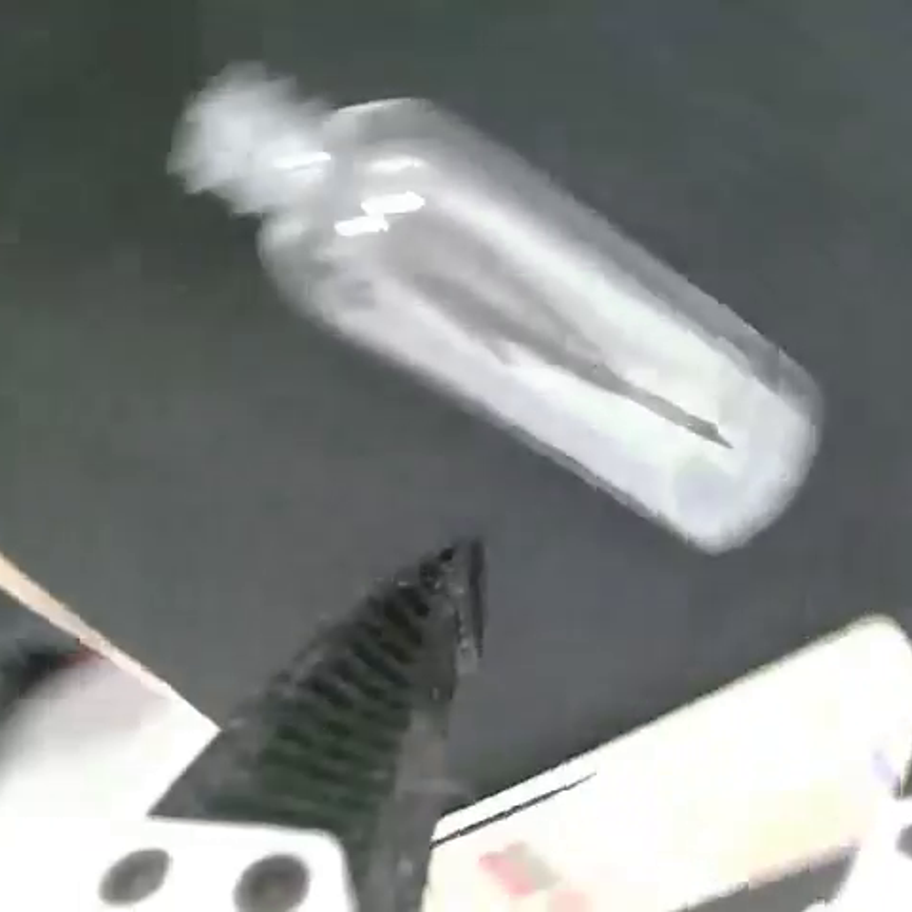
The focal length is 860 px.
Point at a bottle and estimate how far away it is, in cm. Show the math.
Pixel: (411, 236)
Endpoints: (437, 385), (559, 190)
Size in pixels = √((559 − 437)² + (385 − 190)²) = 230 px
Actual size ≈ 4.8 cm
Distance from the camera = focal length × actual size ÷ size in pixels = 860 × 4.8 ÷ 230 = 17.9 cm
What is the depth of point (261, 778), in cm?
8.6
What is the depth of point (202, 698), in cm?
22.6
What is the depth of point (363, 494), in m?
0.200
